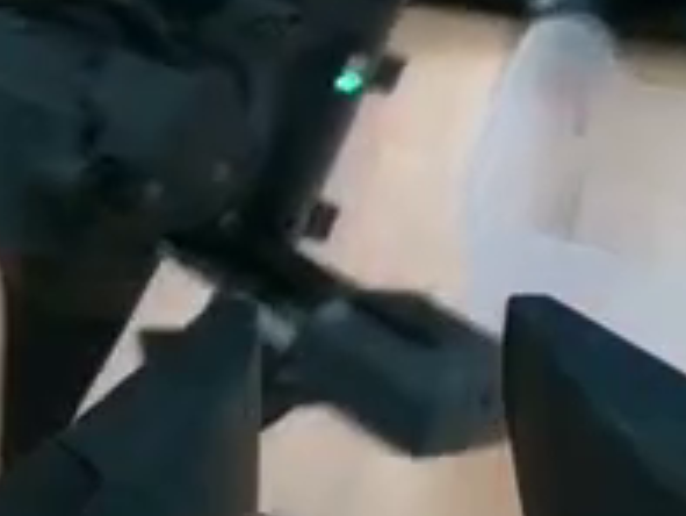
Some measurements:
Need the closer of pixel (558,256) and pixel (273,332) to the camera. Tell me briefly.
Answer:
Looks like pixel (273,332).
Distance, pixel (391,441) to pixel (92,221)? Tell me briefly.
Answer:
Approximately 0.073m.
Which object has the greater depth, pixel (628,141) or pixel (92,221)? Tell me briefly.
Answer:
Pixel (628,141) is the more distant one.
